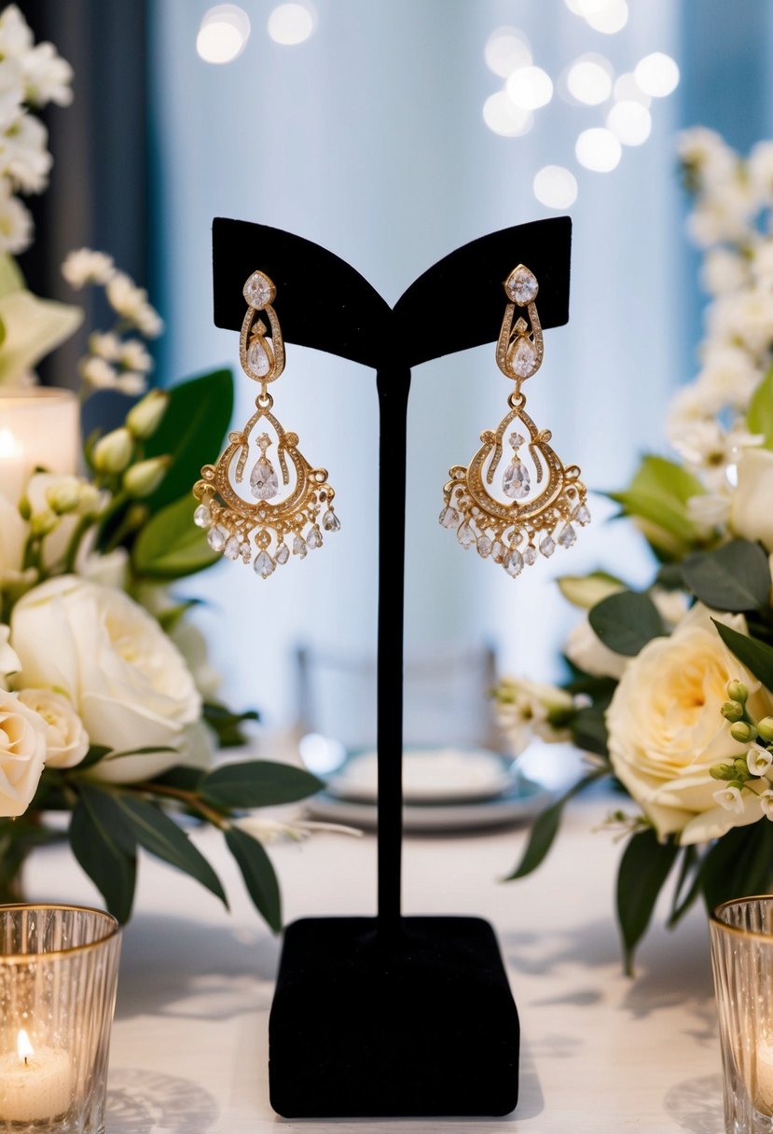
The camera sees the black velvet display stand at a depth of 39 centimeters.
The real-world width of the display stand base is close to 5 centimeters.
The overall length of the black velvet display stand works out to 17 centimeters.
